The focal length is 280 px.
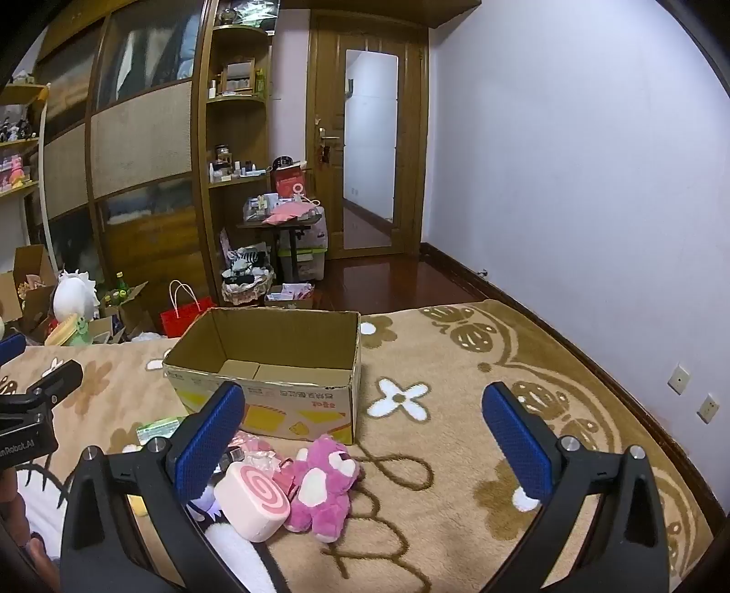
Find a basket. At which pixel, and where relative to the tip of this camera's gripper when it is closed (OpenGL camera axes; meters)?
(249,283), offset (-0.560, 0.132, -1.160)

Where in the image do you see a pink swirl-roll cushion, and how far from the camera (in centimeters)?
(253, 500), 19.6 centimeters

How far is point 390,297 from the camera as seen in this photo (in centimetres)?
167.9

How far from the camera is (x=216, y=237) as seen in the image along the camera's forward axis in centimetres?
128.0

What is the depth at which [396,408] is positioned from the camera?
0.370 meters

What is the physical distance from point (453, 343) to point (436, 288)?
1368 mm

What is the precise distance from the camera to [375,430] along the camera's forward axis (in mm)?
338

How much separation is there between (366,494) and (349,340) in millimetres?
216

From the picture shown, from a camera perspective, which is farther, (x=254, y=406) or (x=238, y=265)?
(x=238, y=265)

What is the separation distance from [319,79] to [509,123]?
1.275 meters

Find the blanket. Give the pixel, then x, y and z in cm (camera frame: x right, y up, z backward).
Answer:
(456, 365), at (15.2, -10.2, -43.7)

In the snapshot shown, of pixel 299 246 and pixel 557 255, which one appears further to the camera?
pixel 299 246

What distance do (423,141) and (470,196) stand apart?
25.43 inches

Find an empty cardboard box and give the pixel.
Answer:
[269, 388]

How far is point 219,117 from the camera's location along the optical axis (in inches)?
44.16

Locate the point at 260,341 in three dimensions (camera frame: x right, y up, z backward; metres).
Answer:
(-0.164, -0.060, -0.421)

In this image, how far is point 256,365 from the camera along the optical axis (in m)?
0.441

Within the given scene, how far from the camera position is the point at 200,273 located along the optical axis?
1355mm

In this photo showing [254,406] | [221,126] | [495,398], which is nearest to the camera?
[495,398]

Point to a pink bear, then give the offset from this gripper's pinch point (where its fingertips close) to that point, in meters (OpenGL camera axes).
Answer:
(326, 486), offset (-0.038, -0.145, -0.105)

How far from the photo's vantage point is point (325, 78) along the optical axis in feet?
4.844

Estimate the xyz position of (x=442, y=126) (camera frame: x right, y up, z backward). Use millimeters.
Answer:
(580, 1319, -1744)
